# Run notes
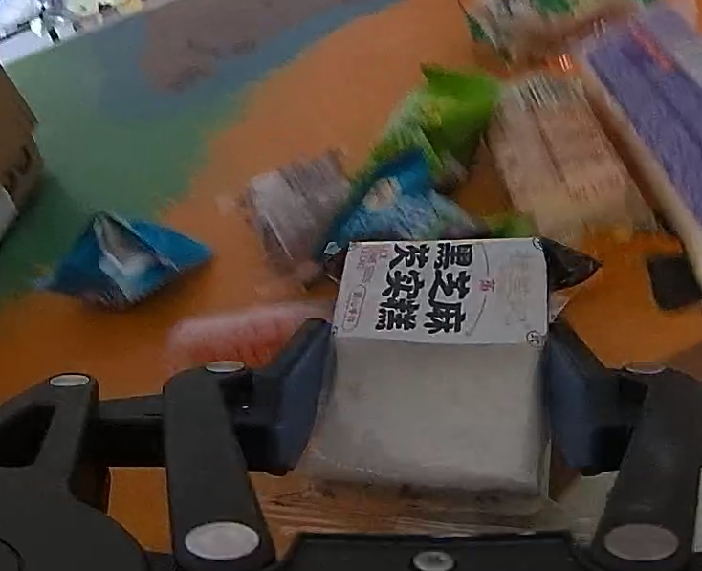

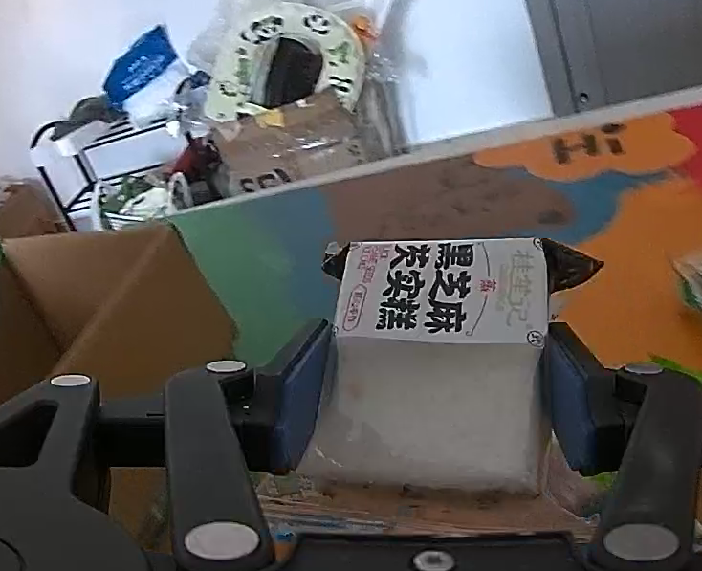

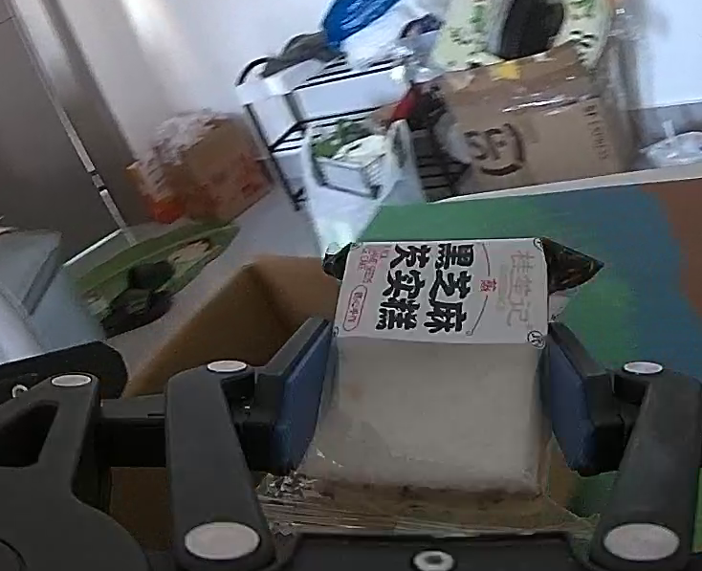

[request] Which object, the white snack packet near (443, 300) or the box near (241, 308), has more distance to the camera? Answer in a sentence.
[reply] I think the box.
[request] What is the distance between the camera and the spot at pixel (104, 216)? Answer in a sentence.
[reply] The spot at pixel (104, 216) sits about 2.908 m away.
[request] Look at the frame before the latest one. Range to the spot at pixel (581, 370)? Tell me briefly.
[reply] Close to 0.106 m.
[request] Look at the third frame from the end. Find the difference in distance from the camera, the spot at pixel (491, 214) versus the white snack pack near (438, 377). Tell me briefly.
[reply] Roughly 0.103 m farther from the camera.
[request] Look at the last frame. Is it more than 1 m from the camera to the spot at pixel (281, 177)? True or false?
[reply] true
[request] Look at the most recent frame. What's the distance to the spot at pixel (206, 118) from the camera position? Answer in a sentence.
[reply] It's about 2.644 m away.
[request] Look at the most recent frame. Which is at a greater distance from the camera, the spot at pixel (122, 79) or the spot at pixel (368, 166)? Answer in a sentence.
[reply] I'd go with the spot at pixel (122, 79).
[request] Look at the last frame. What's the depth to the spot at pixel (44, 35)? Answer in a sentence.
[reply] The camera is 2.496 m from the spot at pixel (44, 35).
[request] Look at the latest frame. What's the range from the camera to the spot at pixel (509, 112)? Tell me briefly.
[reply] 1.696 m.
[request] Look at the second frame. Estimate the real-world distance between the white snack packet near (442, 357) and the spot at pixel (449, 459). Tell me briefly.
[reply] approx 0.020 m
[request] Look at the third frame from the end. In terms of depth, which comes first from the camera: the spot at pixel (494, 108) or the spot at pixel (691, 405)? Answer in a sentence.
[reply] I'd say the spot at pixel (691, 405).
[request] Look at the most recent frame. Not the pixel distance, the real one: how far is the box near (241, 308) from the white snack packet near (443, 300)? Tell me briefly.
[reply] 0.219 m or so.
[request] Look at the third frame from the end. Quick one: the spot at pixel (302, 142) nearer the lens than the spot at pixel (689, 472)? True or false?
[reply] false
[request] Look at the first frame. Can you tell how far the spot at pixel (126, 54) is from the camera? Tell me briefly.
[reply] Approximately 0.482 m.
